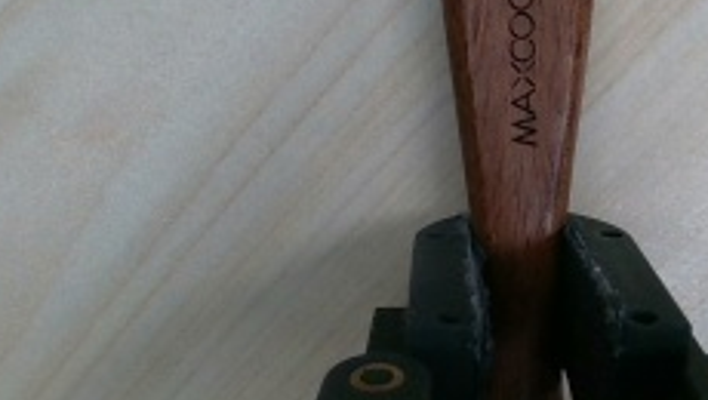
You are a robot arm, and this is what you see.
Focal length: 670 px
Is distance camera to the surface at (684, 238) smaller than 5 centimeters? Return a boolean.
false
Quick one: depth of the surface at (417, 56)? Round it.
It's about 11 centimeters away.
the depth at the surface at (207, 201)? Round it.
I'd estimate 12 centimeters.
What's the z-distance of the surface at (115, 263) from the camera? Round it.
That's 12 centimeters.
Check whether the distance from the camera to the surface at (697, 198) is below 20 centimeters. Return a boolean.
true
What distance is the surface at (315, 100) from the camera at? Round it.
Somewhere near 11 centimeters.
